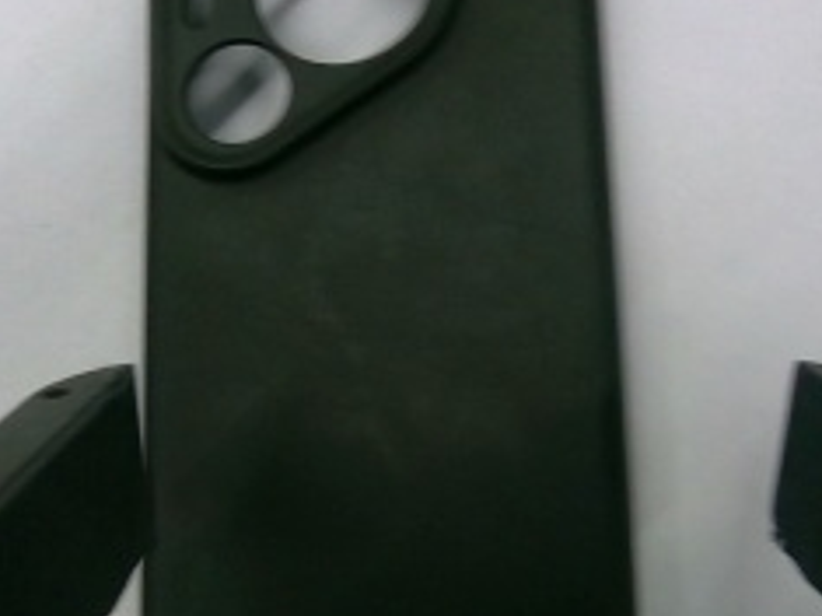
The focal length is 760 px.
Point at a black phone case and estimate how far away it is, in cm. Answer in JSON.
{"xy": [390, 572], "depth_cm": 10.0}
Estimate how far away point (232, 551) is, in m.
0.10
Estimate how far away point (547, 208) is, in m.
0.12
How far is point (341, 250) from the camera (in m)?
0.12
